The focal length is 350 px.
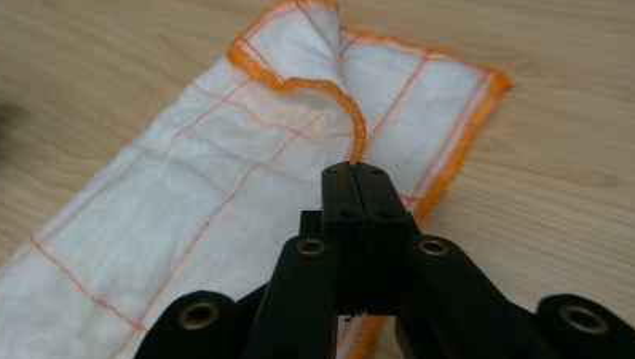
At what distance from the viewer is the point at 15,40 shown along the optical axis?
246 mm

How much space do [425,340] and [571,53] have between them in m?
0.209

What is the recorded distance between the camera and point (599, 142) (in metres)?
0.167

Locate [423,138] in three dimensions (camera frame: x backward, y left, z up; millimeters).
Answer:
(-175, -54, 21)

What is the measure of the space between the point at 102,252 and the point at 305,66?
0.444 ft

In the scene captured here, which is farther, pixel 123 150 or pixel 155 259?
pixel 123 150

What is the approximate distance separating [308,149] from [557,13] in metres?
0.184

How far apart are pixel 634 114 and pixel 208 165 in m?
0.216

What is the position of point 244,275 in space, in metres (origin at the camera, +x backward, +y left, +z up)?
(-0.141, 0.030, -0.039)

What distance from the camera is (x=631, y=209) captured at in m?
0.149

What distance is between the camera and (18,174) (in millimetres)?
184

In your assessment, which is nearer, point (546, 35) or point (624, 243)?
point (624, 243)

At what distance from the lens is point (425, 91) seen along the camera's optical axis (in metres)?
0.191

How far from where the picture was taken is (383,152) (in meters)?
0.173

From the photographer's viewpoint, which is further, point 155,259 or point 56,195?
point 56,195

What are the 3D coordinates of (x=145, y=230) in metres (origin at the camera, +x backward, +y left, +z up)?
(-0.161, 0.080, -0.024)

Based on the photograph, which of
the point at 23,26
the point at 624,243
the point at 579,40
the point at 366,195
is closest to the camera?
the point at 366,195

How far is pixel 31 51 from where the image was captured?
238 millimetres

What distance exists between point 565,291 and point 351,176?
103mm

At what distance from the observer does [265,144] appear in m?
0.179

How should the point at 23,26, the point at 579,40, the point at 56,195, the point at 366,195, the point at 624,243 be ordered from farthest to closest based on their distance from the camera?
the point at 23,26
the point at 579,40
the point at 56,195
the point at 624,243
the point at 366,195

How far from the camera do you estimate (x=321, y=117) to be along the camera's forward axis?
0.180 m
